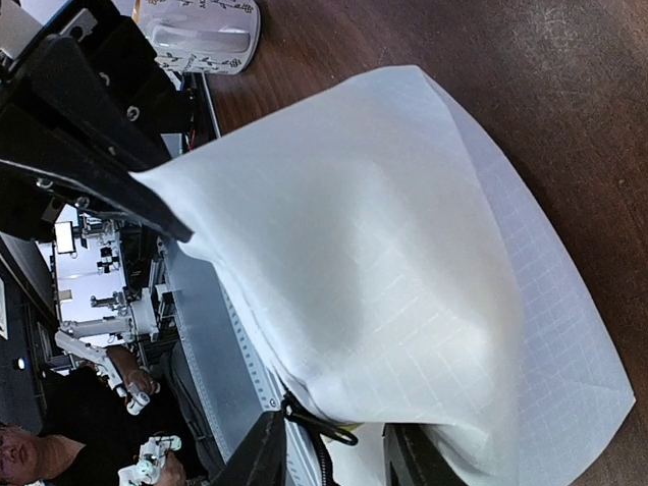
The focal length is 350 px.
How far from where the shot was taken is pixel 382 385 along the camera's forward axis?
3.13 inches

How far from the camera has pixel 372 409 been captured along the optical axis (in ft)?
0.258

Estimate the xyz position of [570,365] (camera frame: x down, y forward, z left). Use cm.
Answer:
(5.2, 11.4, -10.3)

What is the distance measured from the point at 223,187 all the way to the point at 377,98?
0.053 metres

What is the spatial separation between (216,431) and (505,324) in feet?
2.499

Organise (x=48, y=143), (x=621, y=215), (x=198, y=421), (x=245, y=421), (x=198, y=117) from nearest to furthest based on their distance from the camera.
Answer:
(x=48, y=143), (x=621, y=215), (x=198, y=117), (x=245, y=421), (x=198, y=421)

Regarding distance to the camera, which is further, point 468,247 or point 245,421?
point 245,421

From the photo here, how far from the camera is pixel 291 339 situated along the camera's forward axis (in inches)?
3.19

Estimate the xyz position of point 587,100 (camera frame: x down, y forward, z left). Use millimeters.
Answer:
(-55, 99, -102)

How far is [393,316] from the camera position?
8.1 centimetres

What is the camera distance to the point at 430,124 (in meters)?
0.094

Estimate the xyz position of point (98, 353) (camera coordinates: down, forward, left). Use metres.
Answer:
(0.311, 0.803, 0.640)

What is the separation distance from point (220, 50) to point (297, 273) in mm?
283

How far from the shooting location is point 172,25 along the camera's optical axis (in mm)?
234

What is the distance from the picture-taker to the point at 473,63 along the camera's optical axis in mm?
137

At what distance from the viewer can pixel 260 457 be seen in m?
0.068

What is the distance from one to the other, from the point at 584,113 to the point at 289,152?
0.375 ft

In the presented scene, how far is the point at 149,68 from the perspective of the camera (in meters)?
0.128

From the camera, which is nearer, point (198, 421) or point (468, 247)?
point (468, 247)

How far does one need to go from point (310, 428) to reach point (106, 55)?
0.156 m

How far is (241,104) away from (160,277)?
658 millimetres

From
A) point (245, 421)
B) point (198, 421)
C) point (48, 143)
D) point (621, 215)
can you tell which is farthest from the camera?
point (198, 421)

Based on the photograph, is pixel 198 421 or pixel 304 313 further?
pixel 198 421
